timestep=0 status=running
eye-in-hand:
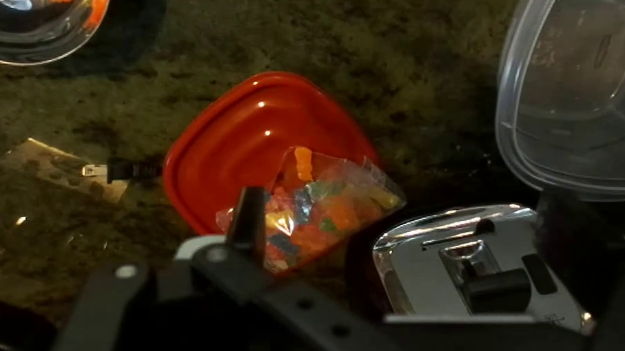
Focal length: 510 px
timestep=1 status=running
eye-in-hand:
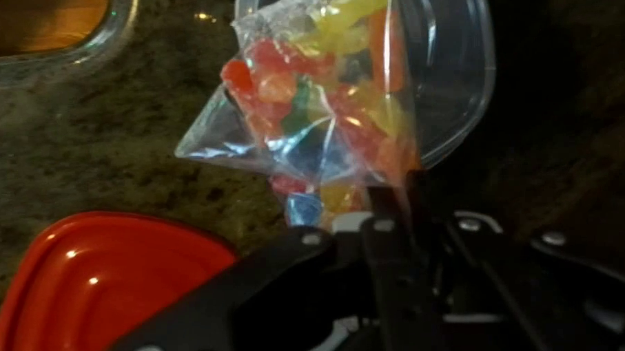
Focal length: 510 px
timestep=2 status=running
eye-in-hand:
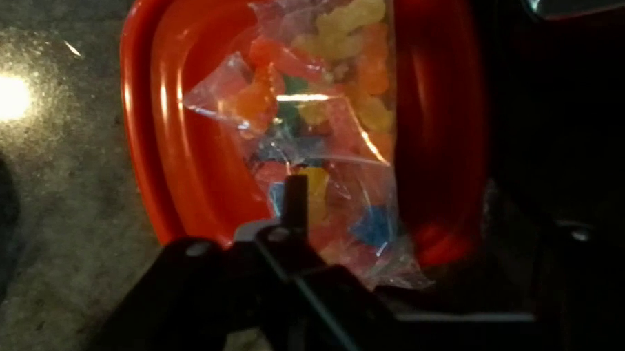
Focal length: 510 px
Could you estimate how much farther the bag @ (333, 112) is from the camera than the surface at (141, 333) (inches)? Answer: About 4.3 inches.
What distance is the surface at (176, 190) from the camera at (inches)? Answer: About 8.6 inches.
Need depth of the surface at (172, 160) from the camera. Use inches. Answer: About 8.5 inches.
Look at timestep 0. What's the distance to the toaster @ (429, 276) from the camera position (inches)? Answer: About 14.2 inches.
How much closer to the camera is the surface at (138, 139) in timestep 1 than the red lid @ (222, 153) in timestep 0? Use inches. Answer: 2.3 inches.
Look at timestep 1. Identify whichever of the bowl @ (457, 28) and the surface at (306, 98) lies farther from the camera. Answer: The bowl @ (457, 28).
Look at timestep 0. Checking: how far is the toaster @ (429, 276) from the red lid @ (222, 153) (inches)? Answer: About 7.1 inches.
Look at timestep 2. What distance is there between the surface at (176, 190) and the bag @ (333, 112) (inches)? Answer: About 3.0 inches.
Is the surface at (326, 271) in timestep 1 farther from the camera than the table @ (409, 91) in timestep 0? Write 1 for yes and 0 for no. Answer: 0
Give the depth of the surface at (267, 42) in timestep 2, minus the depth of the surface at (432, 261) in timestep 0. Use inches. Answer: -6.9 inches.
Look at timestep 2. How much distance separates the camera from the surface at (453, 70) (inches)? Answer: About 8.8 inches.
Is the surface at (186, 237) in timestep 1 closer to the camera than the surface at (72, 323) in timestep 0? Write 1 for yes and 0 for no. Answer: 0
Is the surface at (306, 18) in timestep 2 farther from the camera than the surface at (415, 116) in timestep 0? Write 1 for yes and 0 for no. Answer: 0
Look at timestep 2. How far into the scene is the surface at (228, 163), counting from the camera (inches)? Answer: About 8.7 inches.
